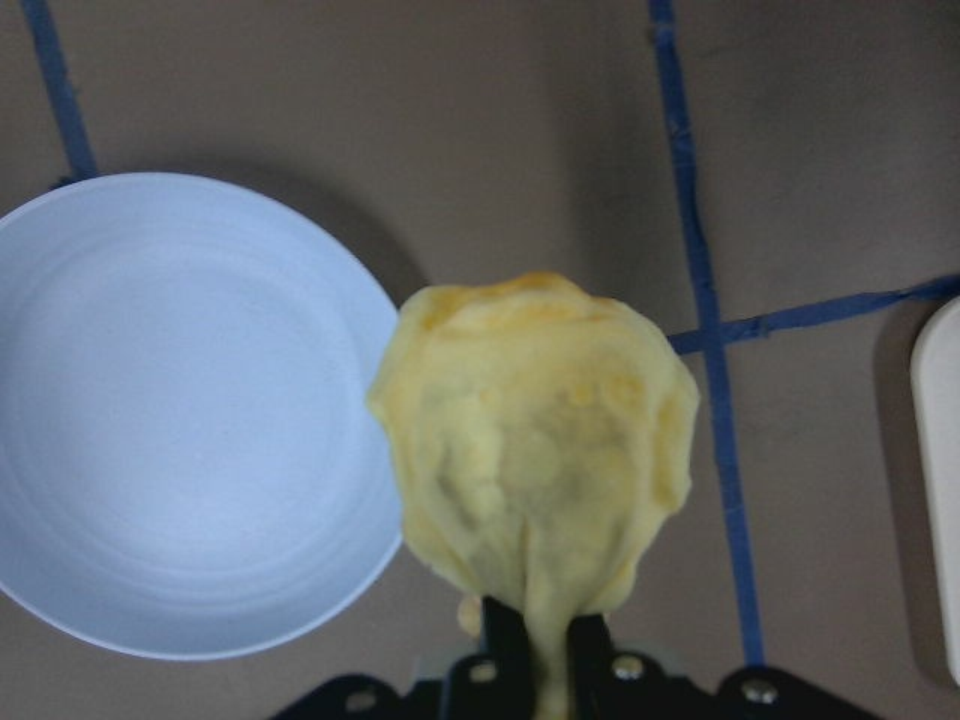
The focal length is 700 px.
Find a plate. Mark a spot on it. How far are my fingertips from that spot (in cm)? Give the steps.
Where the fingertips would meet: at (534, 611), depth ≈ 16.0 cm
Plate: at (201, 506), depth ≈ 29.0 cm
Ahead = object depth - fingertip depth = 29.0 - 16.0 = 13.0 cm
Right of the fingertips ≈ -12.9 cm
Down from the fingertips ≈ 0.3 cm
Straight-line distance = √(ahead² + right² + down²) = √(13.0² + (-12.9)² + 0.3²) = 18.3 cm
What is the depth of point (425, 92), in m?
0.269
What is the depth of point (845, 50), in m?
0.280
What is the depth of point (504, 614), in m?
0.136
